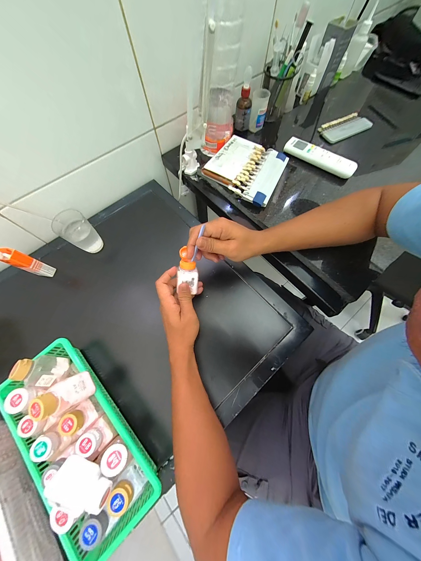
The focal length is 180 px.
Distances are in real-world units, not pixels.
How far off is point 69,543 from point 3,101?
125.3 cm

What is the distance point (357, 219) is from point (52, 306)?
71.0cm

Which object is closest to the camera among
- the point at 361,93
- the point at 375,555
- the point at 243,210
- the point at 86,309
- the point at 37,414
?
the point at 375,555

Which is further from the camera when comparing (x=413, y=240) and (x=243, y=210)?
(x=243, y=210)

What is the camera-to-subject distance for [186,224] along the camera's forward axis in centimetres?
48.8

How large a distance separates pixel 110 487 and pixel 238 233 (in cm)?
40.7

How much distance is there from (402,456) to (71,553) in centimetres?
41.7

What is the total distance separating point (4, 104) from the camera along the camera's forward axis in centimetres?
66.5

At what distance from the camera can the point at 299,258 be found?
0.379 meters

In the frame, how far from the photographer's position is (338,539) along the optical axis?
0.508ft

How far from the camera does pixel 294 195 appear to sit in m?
0.425

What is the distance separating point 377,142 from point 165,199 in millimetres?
1263

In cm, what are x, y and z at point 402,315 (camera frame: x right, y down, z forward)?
(120.5, 21.8, 111.2)

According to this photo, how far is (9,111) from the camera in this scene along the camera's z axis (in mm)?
671

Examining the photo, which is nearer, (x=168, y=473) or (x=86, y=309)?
(x=168, y=473)

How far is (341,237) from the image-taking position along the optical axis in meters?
0.337

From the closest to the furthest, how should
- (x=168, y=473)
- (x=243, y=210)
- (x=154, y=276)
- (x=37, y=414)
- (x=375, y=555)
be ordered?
(x=375, y=555) → (x=37, y=414) → (x=168, y=473) → (x=243, y=210) → (x=154, y=276)

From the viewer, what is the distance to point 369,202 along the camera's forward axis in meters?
0.321

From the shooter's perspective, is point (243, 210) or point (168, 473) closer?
point (168, 473)

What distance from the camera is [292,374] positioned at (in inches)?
20.63

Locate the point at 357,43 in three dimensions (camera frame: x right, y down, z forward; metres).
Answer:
(0.484, -0.782, 0.586)

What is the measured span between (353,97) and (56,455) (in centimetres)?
148.8

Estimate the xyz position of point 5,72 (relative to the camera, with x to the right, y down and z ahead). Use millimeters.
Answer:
(-736, -747, 639)
